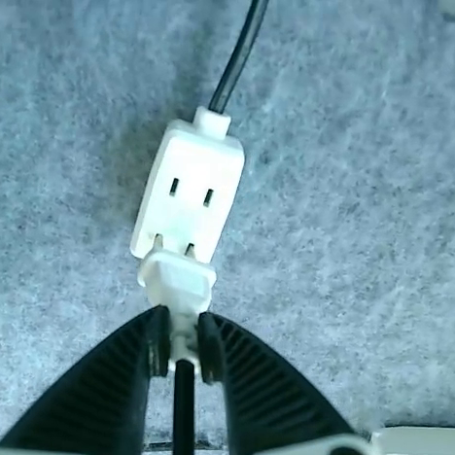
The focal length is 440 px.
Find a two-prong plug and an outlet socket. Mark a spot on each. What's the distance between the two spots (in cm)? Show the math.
Two-prong plug: pixel (177, 282), depth ≈ 13.3 cm
Outlet socket: pixel (188, 198), depth ≈ 14.6 cm
Gap in the image plane ≈ 2.7 cm
Depth gap = 14.6 − 13.3 = 1.3 cm
Total distance = √(gap in the image plane² + depth gap²) = √(2.7² + 1.3²) = 3.0 cm
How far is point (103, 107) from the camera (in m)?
0.15
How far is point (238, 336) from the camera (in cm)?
11.2
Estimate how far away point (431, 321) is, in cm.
19.7
